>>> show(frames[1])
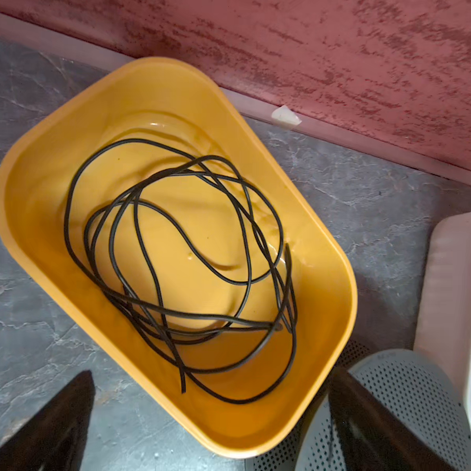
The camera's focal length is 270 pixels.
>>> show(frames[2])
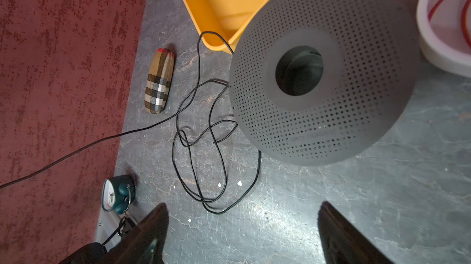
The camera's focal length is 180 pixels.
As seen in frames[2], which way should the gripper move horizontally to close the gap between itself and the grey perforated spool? Right.
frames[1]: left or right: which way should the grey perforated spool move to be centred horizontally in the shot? Left.
